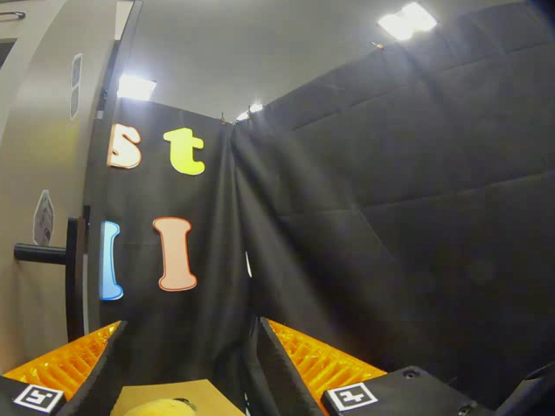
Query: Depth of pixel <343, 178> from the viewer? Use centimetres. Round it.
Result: About 91 centimetres.
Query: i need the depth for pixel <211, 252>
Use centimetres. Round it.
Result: Its depth is about 114 centimetres.
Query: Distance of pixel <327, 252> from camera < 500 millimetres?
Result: No.
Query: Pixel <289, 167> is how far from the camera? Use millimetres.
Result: It's roughly 1077 millimetres from the lens.
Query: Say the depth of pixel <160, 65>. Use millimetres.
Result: 1229 millimetres from the camera.
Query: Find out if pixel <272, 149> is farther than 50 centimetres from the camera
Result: Yes.
